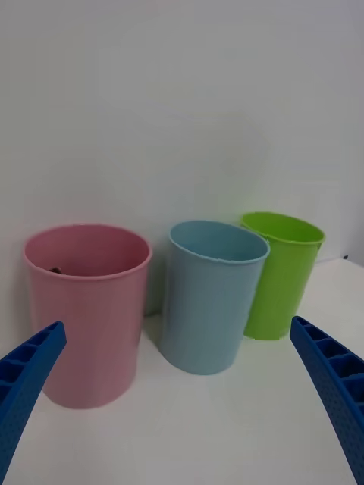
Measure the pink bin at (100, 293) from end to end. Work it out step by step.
Real size: about 26.7 cm
Endpoints: (84, 224), (105, 403)
Apparent size = sqrt((105 - 84)^2 + (403 - 224)^2) = 180 px
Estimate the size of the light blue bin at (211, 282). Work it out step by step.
Real size: about 26.5 cm
Endpoints: (179, 367), (225, 224)
Apparent size = sqrt((225 - 179)^2 + (367 - 224)^2) = 150 px
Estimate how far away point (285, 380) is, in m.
0.51
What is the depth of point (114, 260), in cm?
48.2
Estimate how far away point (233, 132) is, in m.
0.55
